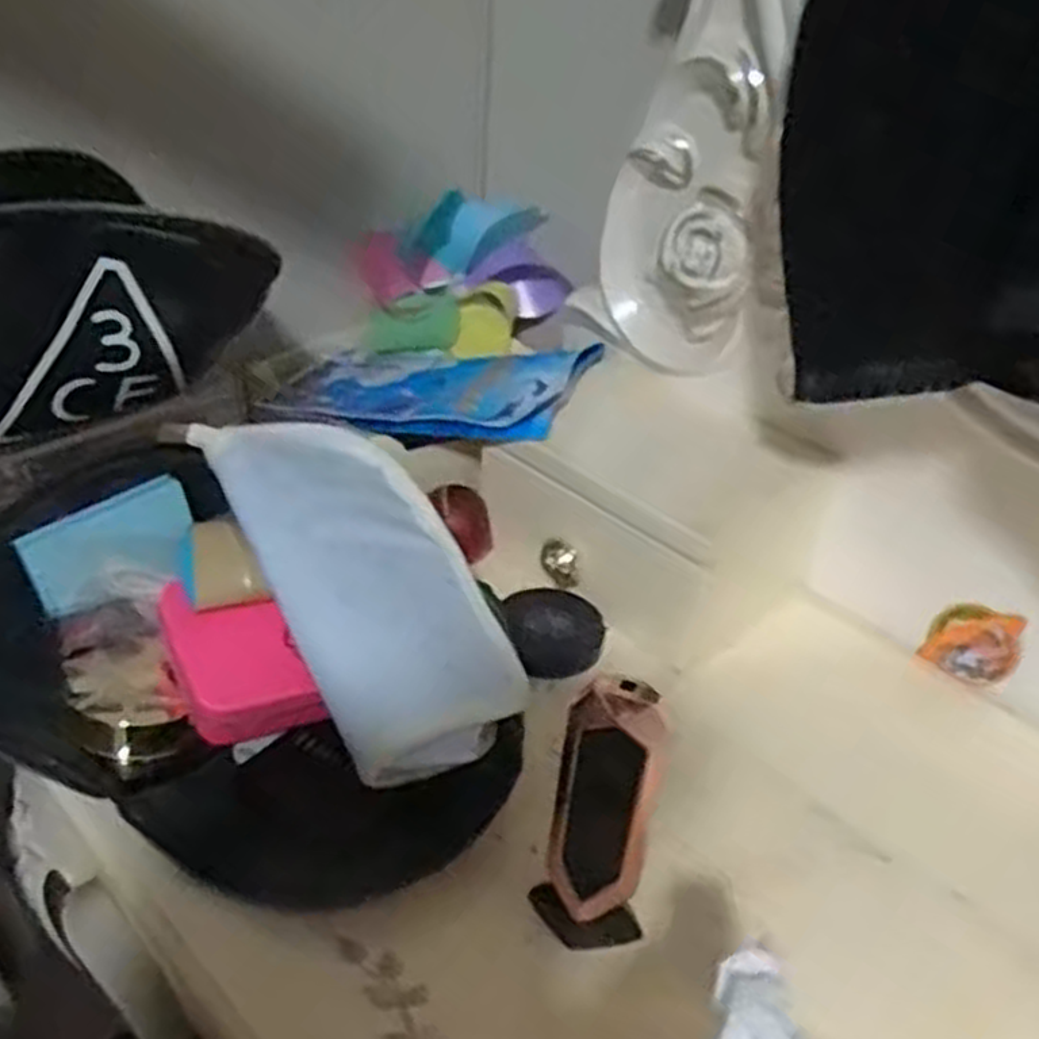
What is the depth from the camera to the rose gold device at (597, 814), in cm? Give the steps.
Edge pixels: (614, 677), (580, 952)
True size across the view ≈ 11.6 cm
Size in pixels = √((614 - 580)² + (952 - 677)²) = 277 px
Focal length ≈ 1000 px
Depth = focal length × true size / size in pixels = 1000 × 11.6 / 277 = 41.9 cm
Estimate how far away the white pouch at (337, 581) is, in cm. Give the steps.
Edge pixels: (285, 421), (462, 763)
True size across the view ≈ 19.6 cm
Size in pixels = √((462 - 285)² + (763 - 421)²) = 385 px
Depth = focal length × true size / size in pixels = 1000 × 19.6 / 385 = 50.9 cm
